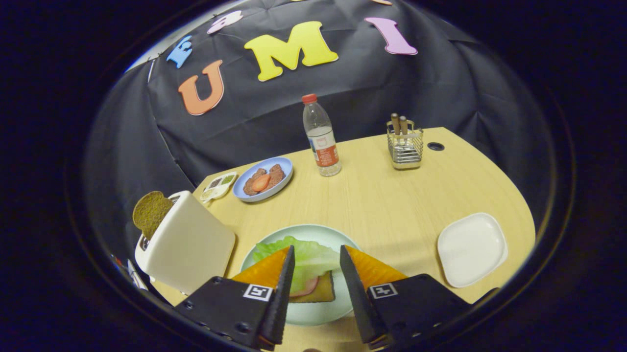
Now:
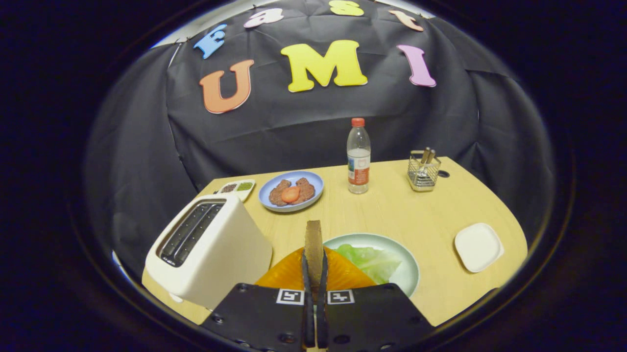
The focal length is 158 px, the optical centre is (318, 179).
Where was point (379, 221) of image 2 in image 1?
[343, 208]
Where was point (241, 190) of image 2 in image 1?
[224, 184]
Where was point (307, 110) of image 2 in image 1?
[280, 95]
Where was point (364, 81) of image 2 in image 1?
[335, 57]
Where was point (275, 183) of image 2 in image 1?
[251, 173]
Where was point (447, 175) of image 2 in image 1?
[442, 147]
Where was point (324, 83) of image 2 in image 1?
[292, 66]
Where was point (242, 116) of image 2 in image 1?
[221, 113]
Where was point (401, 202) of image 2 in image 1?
[376, 183]
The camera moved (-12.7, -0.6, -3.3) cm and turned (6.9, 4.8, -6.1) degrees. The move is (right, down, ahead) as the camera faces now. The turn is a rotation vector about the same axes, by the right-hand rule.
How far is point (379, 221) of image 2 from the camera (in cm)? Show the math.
In image 1: (343, 208)
Lens distortion: too large to triangulate
Depth ≈ 34.0 cm
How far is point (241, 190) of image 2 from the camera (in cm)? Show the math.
In image 1: (224, 184)
Lens distortion: too large to triangulate
Depth ≈ 52.5 cm
